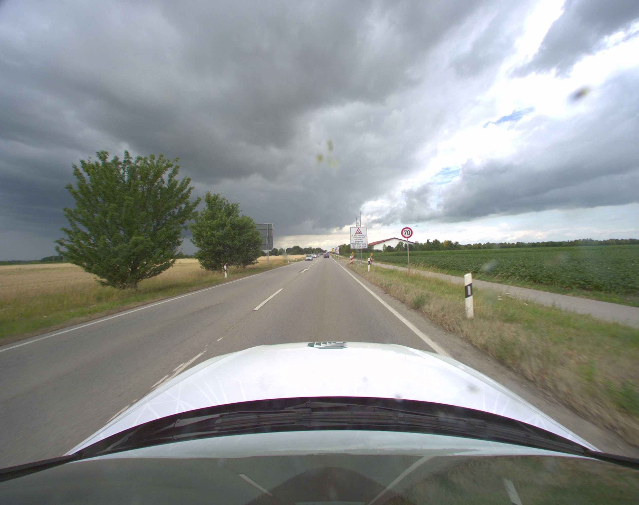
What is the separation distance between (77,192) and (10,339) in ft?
25.5

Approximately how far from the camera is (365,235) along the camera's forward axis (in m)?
27.9

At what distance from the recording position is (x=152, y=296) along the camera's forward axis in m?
9.71

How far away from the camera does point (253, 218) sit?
21665 mm

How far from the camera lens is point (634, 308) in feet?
21.2

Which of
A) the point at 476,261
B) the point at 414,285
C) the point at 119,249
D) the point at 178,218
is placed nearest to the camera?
the point at 414,285

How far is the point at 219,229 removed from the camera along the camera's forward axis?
20.4 metres

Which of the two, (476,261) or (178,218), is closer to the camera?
(178,218)

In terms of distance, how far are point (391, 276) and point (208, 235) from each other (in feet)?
46.1

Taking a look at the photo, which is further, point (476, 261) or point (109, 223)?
point (476, 261)

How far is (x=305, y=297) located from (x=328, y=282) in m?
4.27

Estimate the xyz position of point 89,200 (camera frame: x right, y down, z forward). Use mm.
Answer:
(-9696, -2048, 9892)

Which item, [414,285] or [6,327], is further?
[414,285]

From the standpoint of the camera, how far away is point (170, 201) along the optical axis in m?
11.2

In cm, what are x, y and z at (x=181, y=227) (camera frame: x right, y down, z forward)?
(-703, -114, 1180)

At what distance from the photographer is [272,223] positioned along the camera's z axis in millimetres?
32328

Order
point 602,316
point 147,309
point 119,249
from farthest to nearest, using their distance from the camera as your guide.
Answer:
point 119,249, point 147,309, point 602,316

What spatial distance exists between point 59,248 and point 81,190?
2.54 metres

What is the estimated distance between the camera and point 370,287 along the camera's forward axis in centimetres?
1023

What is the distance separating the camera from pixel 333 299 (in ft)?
25.1

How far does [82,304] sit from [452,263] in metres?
21.2

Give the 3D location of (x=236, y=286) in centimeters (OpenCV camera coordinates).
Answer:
(-433, 175, 1178)

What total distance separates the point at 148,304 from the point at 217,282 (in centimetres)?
574
